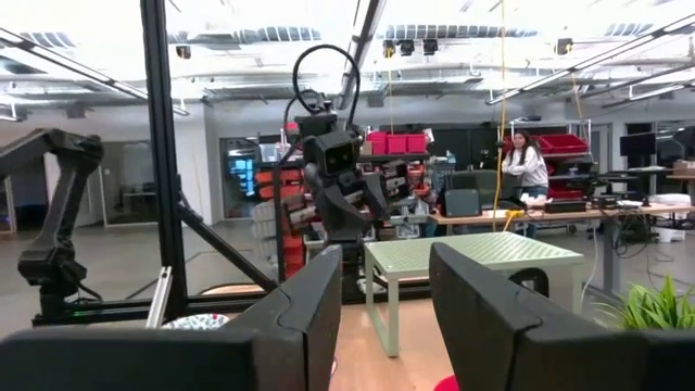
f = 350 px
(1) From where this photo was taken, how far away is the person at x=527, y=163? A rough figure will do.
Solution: 314 centimetres
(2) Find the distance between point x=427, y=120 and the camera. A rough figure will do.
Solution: 483 centimetres
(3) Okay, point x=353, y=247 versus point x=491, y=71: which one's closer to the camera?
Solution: point x=353, y=247
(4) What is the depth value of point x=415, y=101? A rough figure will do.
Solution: 484 centimetres
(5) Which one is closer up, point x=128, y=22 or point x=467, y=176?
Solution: point x=467, y=176
